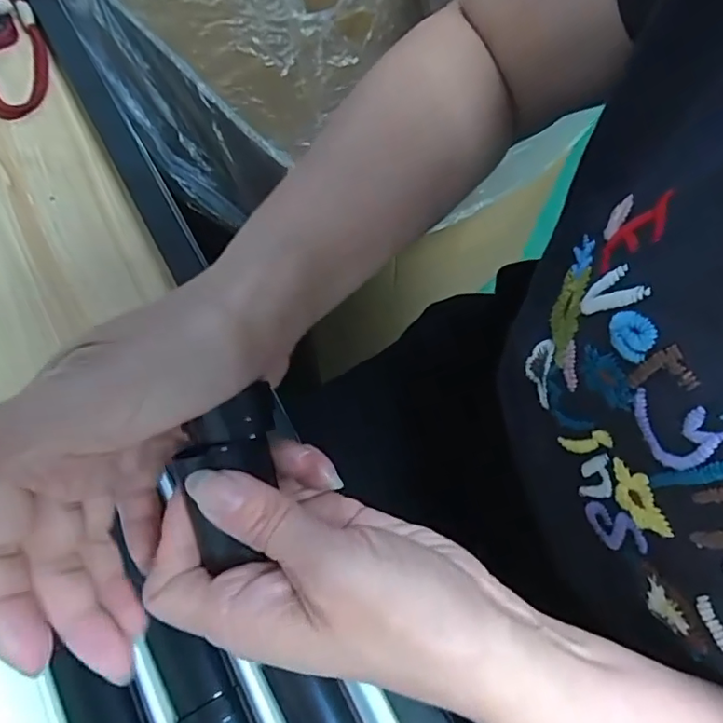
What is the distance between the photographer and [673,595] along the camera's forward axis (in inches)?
8.78

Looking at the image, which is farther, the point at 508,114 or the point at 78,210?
the point at 78,210

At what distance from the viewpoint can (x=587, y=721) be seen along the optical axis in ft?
0.575

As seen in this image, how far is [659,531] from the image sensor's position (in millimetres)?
220

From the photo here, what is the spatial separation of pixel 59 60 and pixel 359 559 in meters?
0.513

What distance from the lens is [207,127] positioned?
564 mm

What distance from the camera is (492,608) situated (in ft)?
0.582

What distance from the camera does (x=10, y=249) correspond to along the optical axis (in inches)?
15.99

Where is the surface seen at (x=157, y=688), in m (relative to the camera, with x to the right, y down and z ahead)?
(-0.102, 0.164, 0.273)

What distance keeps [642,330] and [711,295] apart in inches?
1.10

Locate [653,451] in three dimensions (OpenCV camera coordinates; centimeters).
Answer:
(11.6, 3.6, 21.2)

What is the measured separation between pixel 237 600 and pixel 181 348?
0.086 meters

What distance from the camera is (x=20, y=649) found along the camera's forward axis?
17.6 cm

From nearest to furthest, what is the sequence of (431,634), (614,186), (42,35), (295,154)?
(431,634), (614,186), (42,35), (295,154)

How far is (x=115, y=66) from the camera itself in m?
0.605

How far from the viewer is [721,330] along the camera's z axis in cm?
18.0

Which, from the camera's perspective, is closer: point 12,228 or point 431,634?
point 431,634

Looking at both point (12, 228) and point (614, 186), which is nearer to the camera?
point (614, 186)

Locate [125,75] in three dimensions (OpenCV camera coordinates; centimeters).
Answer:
(-24.9, -30.2, 60.3)

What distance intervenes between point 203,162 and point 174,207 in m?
0.198

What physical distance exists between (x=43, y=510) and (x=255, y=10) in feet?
2.333

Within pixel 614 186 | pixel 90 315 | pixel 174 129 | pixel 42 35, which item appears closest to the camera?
pixel 614 186

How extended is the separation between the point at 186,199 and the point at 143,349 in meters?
0.478
